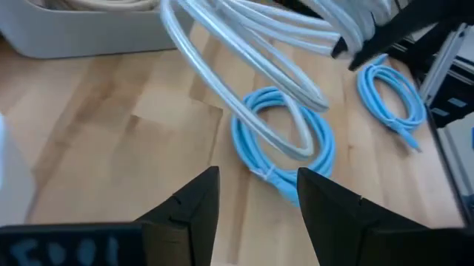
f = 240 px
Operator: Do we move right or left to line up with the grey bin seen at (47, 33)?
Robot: Looks like left.
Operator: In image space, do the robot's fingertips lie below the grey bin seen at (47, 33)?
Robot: Yes.
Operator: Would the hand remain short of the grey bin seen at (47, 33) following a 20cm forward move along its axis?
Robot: no
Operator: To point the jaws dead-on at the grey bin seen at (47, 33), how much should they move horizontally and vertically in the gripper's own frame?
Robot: It's 17.8cm to the left and 6.8cm up in the gripper's frame.
